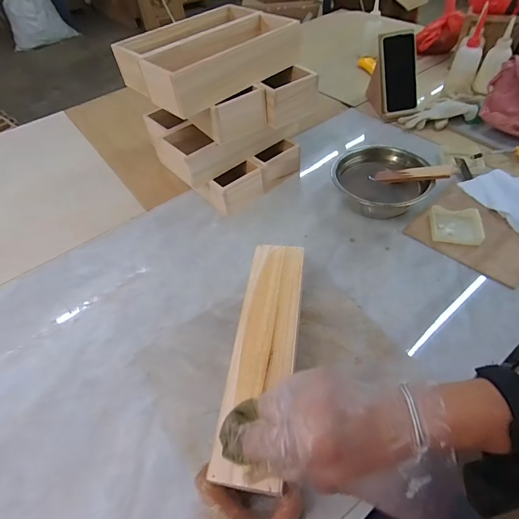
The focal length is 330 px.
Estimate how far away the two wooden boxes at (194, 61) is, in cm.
59.1
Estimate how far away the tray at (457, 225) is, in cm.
55.5
